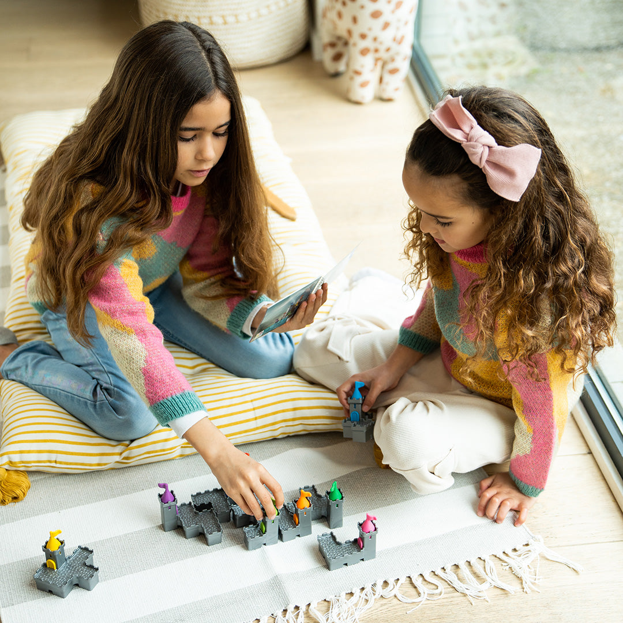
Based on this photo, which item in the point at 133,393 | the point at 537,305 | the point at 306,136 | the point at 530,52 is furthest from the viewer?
the point at 306,136

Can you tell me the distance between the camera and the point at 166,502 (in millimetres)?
1136

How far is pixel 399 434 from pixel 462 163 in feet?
1.44

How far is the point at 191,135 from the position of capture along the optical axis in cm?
109

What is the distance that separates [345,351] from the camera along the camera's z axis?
1360mm

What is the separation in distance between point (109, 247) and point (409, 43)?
1665 mm

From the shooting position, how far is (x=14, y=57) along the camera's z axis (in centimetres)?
288

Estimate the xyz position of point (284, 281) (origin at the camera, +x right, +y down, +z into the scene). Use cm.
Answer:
(-6, -7, 160)

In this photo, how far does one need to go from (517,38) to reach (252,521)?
154 cm

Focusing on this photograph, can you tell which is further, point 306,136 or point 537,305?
point 306,136

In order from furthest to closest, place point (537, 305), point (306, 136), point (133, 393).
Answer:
point (306, 136) → point (133, 393) → point (537, 305)

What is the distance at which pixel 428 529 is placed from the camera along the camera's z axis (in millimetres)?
1177

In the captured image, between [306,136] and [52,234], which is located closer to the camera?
[52,234]

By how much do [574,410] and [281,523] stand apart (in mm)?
637

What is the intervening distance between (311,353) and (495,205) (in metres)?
0.53

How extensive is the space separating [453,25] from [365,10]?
35 cm

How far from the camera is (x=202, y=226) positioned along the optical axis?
1345 millimetres

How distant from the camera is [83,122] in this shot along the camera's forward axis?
1172 millimetres

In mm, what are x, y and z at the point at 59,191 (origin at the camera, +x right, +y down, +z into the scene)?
(-379, -180, 1111)

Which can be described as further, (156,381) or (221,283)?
(221,283)

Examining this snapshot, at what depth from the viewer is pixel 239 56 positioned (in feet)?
8.89

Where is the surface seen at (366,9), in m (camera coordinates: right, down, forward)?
(0.17, -0.94, 2.30)

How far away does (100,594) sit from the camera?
1065 millimetres
